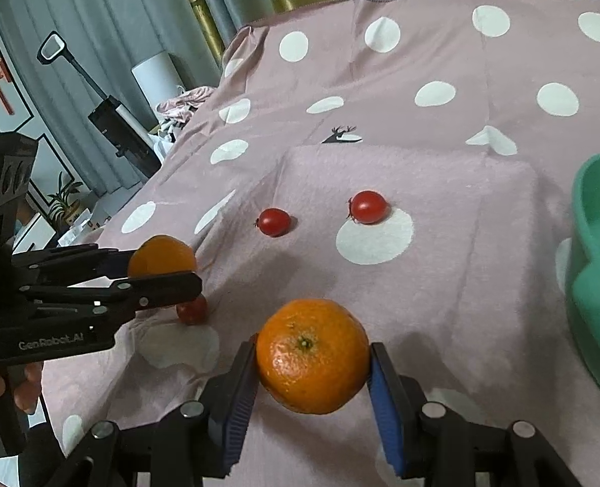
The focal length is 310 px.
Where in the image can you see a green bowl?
(583, 296)

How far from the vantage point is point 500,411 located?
0.105 m

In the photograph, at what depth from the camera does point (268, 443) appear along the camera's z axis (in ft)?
0.439

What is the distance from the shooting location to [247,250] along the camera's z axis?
12.04 inches

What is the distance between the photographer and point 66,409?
0.223 meters

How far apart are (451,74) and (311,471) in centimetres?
54.3

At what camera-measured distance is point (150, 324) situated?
0.784 ft

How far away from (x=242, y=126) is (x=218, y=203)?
0.934ft

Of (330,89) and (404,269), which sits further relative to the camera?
(330,89)

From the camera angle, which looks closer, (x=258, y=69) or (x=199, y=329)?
(x=199, y=329)

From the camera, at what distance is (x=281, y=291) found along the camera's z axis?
0.253 m

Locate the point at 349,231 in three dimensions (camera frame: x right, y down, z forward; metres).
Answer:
(0.044, -0.011, 0.279)

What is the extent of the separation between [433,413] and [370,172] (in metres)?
0.270

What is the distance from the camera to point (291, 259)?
0.277 metres

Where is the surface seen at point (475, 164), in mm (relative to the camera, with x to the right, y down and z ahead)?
(158, -76, 245)

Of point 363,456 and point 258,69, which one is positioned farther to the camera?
point 258,69

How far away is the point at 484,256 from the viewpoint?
18.2 cm

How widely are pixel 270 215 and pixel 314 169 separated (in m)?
0.084
